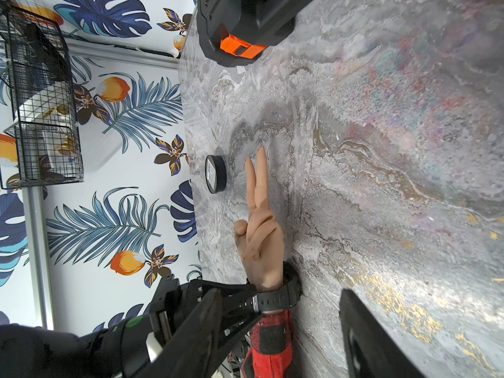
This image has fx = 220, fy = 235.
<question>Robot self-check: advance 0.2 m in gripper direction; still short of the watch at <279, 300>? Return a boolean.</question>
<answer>False</answer>
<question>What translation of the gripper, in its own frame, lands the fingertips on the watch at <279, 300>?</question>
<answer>Left 0.005 m, then down 0.154 m, then forward 0.114 m</answer>
